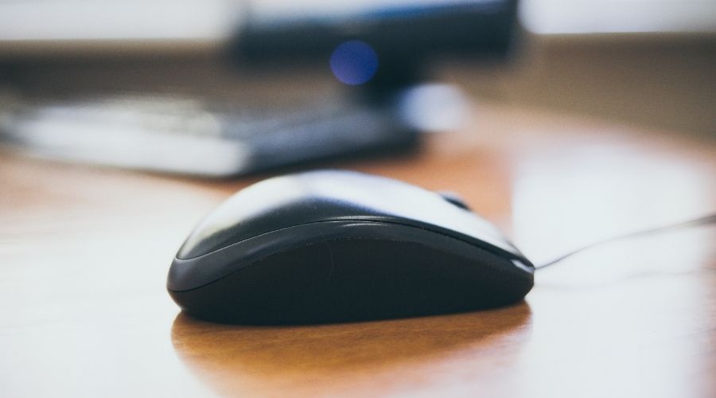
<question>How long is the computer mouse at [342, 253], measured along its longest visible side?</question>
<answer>approximately 4 inches</answer>
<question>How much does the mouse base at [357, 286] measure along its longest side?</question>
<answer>approximately 4 inches</answer>
